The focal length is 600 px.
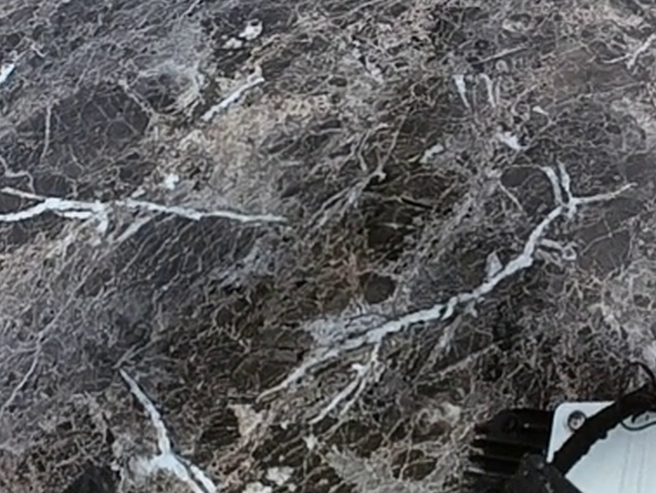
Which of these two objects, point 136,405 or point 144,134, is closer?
point 136,405

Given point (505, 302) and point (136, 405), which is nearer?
point (136, 405)

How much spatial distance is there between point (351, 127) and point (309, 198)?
4.9cm

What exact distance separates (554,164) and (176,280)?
20.9 cm

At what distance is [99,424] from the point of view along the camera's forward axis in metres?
0.250

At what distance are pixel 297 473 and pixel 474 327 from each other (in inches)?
4.13

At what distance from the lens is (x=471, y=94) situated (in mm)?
326

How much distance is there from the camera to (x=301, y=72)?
32.8cm

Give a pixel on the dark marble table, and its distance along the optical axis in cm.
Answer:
(283, 110), 31.6 cm

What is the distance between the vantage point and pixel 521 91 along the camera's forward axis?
1.079 ft

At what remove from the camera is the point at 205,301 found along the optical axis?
0.275 m

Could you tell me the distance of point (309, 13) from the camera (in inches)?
13.59

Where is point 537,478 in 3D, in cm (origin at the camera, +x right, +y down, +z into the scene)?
(3.5, 3.9, 9.1)

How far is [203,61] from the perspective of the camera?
0.329 m

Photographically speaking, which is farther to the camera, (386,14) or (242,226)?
(386,14)

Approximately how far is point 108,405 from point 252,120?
0.539ft

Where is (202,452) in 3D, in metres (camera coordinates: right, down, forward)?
(-0.054, 0.091, 0.248)

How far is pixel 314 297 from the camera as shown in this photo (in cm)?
27.8
